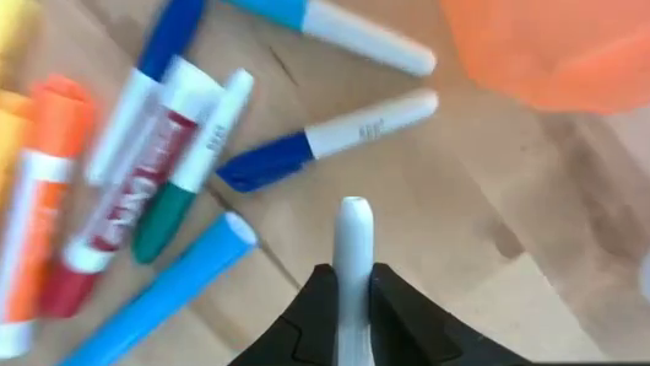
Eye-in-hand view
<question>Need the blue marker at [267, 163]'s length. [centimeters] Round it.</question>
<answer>9 cm, roughly.</answer>
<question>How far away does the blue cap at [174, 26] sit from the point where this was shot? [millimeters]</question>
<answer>142 mm or so.</answer>
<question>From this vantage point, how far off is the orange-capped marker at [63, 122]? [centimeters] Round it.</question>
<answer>Somewhere near 15 cm.</answer>
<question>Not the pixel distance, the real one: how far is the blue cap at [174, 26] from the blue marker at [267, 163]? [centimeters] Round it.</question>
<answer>~6 cm</answer>
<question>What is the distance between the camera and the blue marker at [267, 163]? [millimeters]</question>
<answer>The blue marker at [267, 163] sits about 155 mm away.</answer>
